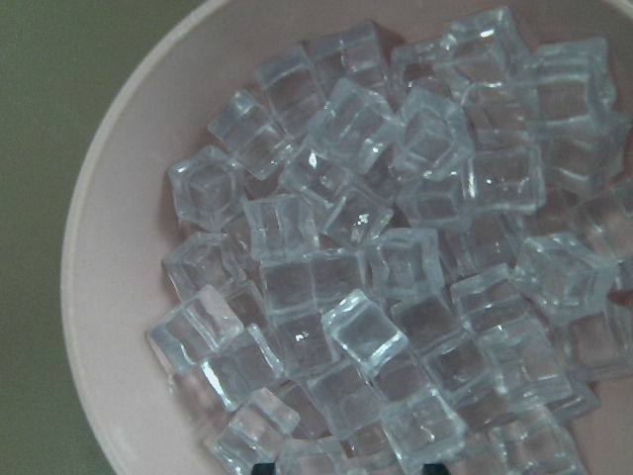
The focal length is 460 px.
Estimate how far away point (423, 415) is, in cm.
17.2
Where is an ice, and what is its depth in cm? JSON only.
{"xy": [244, 126], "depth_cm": 17.2}
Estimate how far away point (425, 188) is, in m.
0.169
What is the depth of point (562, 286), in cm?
15.6
